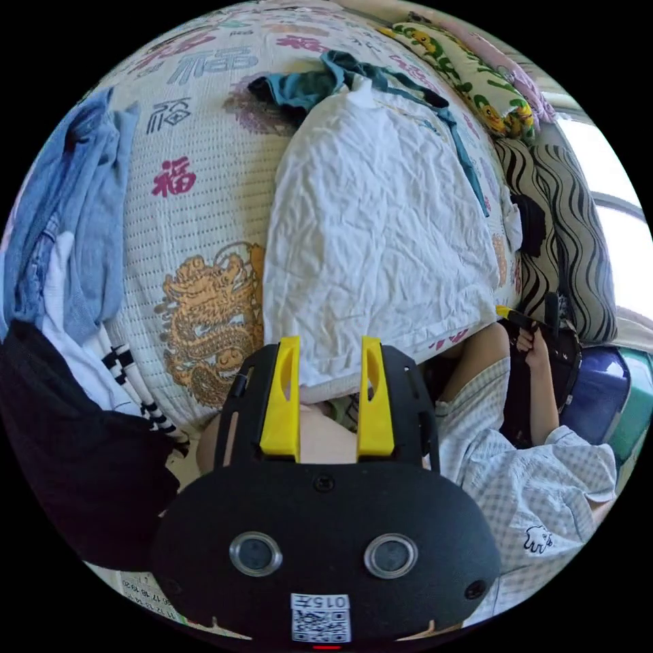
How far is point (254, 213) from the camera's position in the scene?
0.567 ft

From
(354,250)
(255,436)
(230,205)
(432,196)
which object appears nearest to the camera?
(255,436)

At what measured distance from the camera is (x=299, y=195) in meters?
0.186

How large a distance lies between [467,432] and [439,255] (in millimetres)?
410

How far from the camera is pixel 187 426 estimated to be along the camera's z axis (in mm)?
176

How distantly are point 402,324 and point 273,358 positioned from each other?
0.741 feet

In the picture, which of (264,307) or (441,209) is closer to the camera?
(264,307)

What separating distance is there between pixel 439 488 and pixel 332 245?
0.763 feet

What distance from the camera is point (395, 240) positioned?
9.73 inches

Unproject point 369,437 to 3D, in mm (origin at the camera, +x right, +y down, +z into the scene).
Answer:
(15, 39, 64)

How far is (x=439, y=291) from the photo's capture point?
1.002ft

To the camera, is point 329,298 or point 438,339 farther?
point 438,339

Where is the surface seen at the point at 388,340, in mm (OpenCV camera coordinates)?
(87, 9, 271)

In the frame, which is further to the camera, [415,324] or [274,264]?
[415,324]

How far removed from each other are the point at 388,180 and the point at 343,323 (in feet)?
0.762

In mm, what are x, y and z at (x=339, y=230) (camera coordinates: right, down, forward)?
(12, -126, 214)

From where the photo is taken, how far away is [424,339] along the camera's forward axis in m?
0.308

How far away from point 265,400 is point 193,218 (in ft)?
0.645

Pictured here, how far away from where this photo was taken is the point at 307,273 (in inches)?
8.16

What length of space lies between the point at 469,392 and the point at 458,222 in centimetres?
44.3

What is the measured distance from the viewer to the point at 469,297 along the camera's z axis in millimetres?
368

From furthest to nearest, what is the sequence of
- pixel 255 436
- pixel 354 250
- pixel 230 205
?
1. pixel 354 250
2. pixel 230 205
3. pixel 255 436

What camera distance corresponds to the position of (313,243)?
20.4 cm
